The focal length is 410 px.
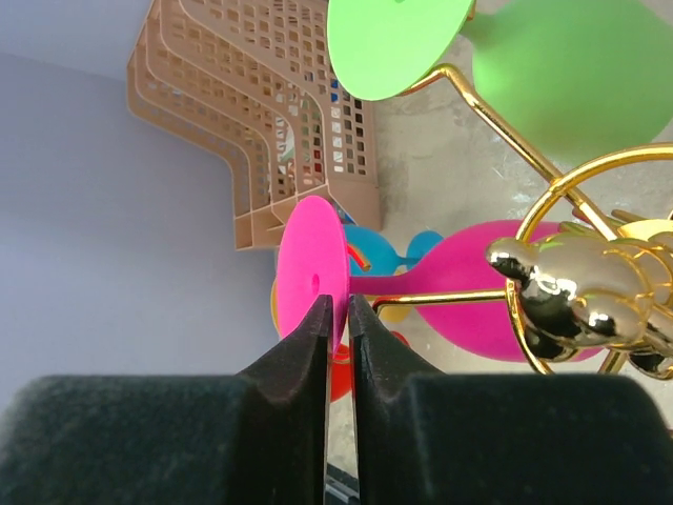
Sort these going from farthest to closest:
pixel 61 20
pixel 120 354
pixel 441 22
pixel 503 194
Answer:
pixel 120 354, pixel 61 20, pixel 503 194, pixel 441 22

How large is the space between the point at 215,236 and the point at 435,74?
76.6 cm

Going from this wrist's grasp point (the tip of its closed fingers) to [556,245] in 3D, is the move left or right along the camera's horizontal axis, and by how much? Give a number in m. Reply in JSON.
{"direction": "right", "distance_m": 0.052}

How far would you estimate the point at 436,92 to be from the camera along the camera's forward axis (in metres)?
0.510

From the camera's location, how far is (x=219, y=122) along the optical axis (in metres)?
0.714

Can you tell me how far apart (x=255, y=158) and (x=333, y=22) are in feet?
2.039

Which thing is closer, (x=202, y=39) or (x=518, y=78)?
(x=518, y=78)

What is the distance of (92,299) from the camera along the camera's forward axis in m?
0.699

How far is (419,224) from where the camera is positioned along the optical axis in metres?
0.538

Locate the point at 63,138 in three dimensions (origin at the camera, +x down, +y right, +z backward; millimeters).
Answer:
(-203, -475, -691)

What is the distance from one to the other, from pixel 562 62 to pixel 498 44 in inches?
1.16

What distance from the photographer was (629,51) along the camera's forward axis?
0.183 metres

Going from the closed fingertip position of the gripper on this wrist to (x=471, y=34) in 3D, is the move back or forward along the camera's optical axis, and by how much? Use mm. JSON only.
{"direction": "forward", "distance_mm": 22}

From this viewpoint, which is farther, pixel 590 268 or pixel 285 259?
pixel 285 259

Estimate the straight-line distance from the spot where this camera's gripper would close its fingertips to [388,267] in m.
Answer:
0.297

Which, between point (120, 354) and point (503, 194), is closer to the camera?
point (503, 194)

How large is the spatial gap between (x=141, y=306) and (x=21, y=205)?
24.5 centimetres

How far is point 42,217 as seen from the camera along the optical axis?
66.6cm

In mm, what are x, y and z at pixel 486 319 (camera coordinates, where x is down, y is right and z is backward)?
(29, 68, -196)

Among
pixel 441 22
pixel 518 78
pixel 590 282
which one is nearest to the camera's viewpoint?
pixel 590 282

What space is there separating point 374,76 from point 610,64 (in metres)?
0.117

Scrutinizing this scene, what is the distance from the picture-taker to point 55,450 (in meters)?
0.031

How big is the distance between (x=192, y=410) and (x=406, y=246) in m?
0.533

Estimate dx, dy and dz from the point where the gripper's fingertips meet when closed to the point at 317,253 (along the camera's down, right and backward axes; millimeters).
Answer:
(-18, -10, -19)

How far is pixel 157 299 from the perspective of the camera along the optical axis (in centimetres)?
76.1

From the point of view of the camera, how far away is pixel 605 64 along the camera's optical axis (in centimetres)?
18.1

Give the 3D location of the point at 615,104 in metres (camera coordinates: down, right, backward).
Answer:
(-0.072, 0.128, -0.192)
